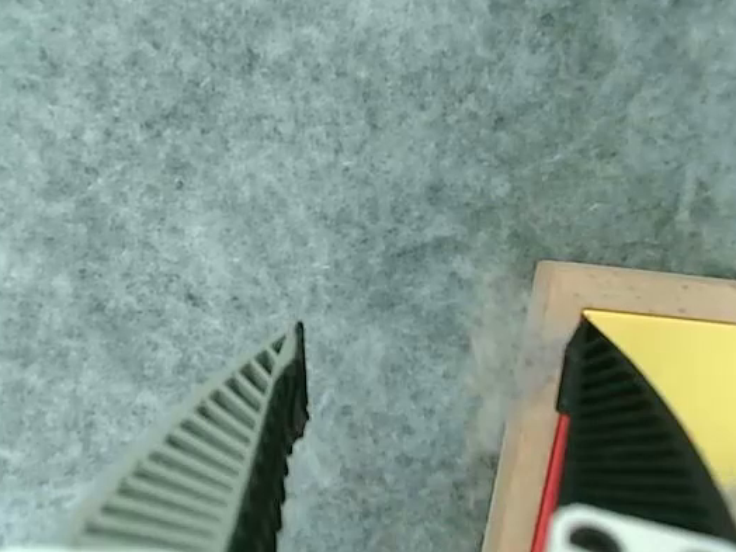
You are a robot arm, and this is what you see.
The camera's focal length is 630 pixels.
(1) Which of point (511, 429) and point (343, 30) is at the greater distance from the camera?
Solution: Point (511, 429).
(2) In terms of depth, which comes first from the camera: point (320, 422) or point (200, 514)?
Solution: Point (200, 514).
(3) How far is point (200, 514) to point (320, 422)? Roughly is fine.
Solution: 8 centimetres.
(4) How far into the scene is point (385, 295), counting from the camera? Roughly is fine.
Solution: 16 centimetres.
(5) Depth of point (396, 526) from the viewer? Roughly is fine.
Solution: 17 centimetres.
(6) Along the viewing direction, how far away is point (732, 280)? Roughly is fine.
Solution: 16 centimetres.
